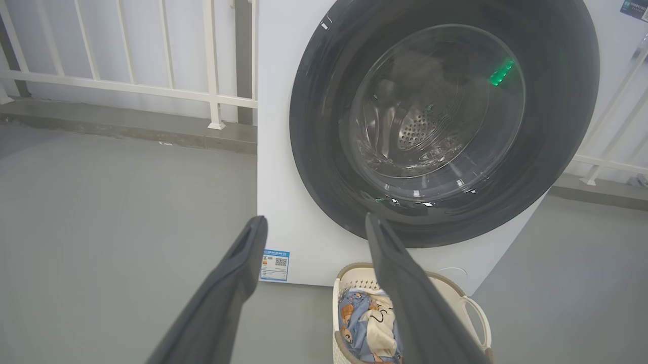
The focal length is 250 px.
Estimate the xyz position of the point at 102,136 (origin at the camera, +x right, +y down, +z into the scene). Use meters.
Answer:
(-1.086, -0.183, 1.199)

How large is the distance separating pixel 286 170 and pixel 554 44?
1.458 feet

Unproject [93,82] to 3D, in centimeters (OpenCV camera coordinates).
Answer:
(-99.6, -39.8, 105.0)

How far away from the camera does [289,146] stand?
44.0 centimetres

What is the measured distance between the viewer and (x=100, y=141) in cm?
116.5

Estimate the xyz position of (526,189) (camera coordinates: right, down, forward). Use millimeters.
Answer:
(362, 29, 440)

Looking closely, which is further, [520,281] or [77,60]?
[77,60]

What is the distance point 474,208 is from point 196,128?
1.175 metres

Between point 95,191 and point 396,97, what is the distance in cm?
103.5

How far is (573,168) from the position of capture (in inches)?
50.33

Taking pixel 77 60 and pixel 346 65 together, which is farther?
pixel 77 60

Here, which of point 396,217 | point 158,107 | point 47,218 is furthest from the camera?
point 158,107

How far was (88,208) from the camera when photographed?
2.568ft

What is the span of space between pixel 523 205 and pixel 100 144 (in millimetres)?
1566

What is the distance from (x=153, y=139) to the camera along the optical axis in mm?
1186

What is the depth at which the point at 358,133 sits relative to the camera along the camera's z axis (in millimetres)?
451

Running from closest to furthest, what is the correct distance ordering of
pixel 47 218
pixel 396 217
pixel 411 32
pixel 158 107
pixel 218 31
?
pixel 411 32 → pixel 396 217 → pixel 47 218 → pixel 218 31 → pixel 158 107

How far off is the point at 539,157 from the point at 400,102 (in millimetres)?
252

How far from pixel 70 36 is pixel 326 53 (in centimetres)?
126.4

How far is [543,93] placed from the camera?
0.375 metres

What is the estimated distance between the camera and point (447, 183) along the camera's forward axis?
0.509m

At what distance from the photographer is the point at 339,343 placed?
0.416m

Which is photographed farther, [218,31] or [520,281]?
[218,31]
